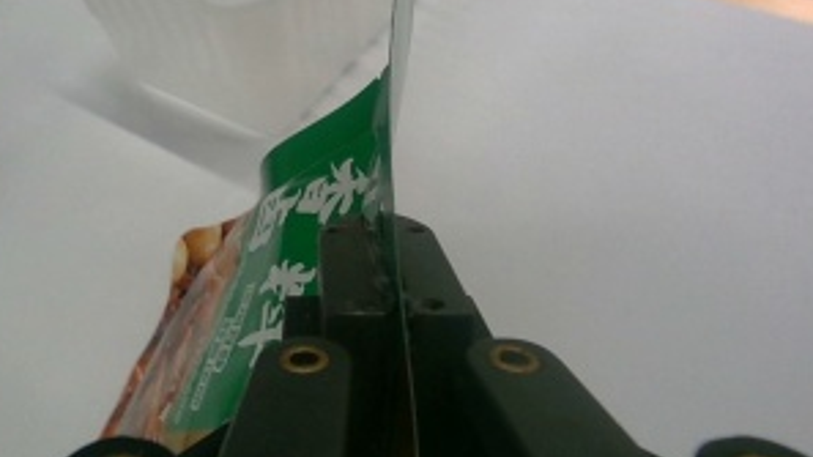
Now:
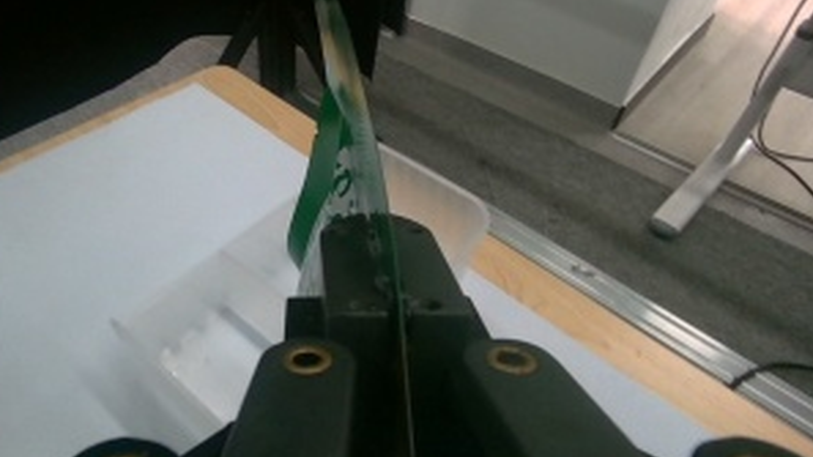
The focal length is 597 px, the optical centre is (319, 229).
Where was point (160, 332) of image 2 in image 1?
[137, 29]
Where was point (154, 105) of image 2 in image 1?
out of view
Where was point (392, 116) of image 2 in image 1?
out of view
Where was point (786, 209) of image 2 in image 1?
out of view
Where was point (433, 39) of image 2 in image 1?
out of view
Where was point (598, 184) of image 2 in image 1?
out of view
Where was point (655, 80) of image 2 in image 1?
out of view
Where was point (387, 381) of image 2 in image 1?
on the gripper
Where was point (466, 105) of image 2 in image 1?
out of view
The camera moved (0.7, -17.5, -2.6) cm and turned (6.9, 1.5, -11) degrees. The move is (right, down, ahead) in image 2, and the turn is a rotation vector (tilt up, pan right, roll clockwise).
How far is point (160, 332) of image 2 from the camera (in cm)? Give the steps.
In image 1: (137, 29)
Lens distortion: small
With the camera's turn undone = (137, 29) rotated by (-6.9, -1.5, 11) degrees = (160, 73)
Shift in y = 73 - 332 = -259 px
Pixels from centre = 73 - 229 = -156 px
Depth = (focal length * move down - pixels from centre * move ahead) / shift = (597 * (-17.5) - (-156) * (-2.6)) / (-259) = (-10447.5 - 405.6) / (-259) = -10853.1 / (-259) = 41.9 cm
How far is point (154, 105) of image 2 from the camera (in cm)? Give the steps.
In image 1: out of view, so can't triangulate
Depth ≈ 63.7 cm
